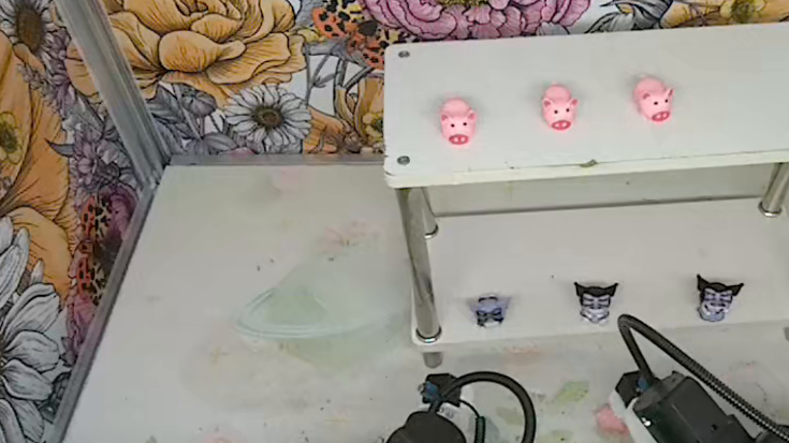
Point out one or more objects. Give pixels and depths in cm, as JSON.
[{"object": "black white kuromi toy", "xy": [595, 300], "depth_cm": 93.8}]
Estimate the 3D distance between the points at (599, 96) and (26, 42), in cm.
66.6
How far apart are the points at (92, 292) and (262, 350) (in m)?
0.27
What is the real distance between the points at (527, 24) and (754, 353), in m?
0.52
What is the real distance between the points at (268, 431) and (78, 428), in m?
0.22
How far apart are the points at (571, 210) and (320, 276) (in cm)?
35.1
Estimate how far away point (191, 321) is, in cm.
104.0
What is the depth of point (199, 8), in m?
1.06
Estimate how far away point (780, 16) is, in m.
1.09
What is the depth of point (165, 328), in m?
1.03
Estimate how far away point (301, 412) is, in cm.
96.7
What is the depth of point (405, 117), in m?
0.79
